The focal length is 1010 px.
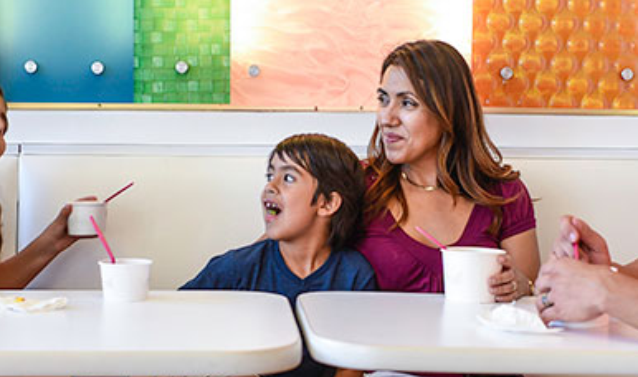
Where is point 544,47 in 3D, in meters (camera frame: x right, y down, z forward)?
(0.66, -0.41, 2.90)

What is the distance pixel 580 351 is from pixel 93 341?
646mm

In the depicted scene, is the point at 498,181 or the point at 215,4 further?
the point at 215,4

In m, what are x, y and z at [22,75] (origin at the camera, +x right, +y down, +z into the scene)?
(-0.83, -0.32, 2.85)

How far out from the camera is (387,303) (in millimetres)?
1692

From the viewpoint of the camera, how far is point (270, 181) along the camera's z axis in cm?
231

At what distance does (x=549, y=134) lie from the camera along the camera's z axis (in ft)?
8.63

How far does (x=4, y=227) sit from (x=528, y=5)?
156 centimetres

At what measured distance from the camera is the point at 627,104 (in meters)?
2.95

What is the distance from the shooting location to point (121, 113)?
2570 millimetres

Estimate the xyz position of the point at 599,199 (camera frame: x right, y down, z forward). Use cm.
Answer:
(71, 3, 255)

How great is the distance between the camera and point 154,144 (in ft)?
8.33

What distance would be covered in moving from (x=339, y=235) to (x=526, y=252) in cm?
44

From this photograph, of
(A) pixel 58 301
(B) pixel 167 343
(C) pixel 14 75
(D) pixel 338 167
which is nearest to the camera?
(B) pixel 167 343

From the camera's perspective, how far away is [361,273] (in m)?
2.22

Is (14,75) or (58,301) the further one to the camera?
(14,75)

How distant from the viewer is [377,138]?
2.50 metres

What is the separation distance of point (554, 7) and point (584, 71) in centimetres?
21

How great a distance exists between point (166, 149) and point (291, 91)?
0.51 meters

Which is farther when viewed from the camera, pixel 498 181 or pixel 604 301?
pixel 498 181

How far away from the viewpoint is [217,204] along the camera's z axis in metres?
2.51

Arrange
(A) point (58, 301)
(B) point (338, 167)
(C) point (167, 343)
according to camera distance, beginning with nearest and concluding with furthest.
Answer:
(C) point (167, 343) → (A) point (58, 301) → (B) point (338, 167)

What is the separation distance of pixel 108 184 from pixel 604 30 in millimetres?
1482
